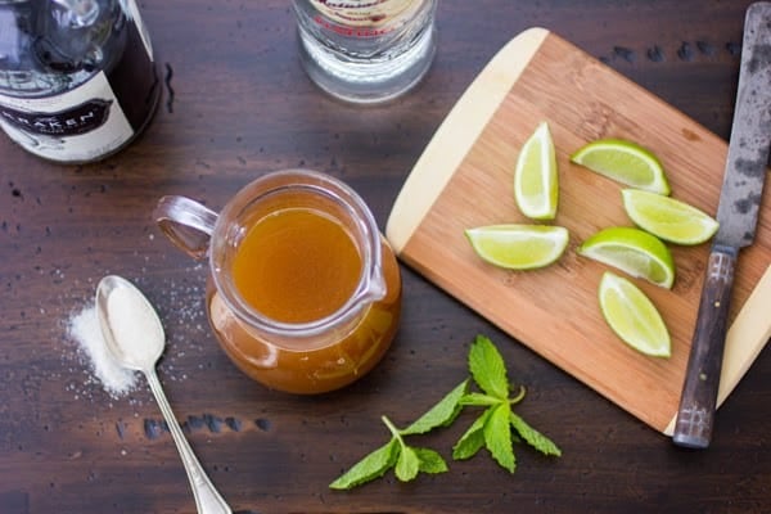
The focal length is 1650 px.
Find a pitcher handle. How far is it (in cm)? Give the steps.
Location: (186, 224)
Edge pixels: (161, 198), (208, 246)
Size in the image = sqrt((208 - 161)**2 + (246 - 198)**2) = 67 px
Real size ~ 3.5 cm
Depth = focal length * real size / size in the image = 1650 * 3.5 / 67 = 86.2 cm
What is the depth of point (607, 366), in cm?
92.3
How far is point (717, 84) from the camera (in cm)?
95.9
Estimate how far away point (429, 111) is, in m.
0.959
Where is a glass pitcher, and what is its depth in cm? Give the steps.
Location: (293, 278)
Edge pixels: (185, 198), (373, 365)
Size in the image = sqrt((373 - 185)**2 + (365 - 198)**2) = 251 px
Real size ~ 13.2 cm
Depth = focal length * real size / size in the image = 1650 * 13.2 / 251 = 86.8 cm
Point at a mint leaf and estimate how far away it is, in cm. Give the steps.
Location: (500, 437)
Edge pixels: (496, 406), (504, 468)
Size in the image = sqrt((504 - 496)**2 + (468 - 406)**2) = 63 px
Real size ~ 3.5 cm
Depth = focal length * real size / size in the image = 1650 * 3.5 / 63 = 91.7 cm
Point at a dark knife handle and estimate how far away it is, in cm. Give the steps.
Location: (706, 355)
Edge pixels: (690, 447), (724, 247)
Size in the image = sqrt((724 - 690)**2 + (447 - 247)**2) = 203 px
Real size ~ 11.2 cm
Depth = focal length * real size / size in the image = 1650 * 11.2 / 203 = 91.0 cm
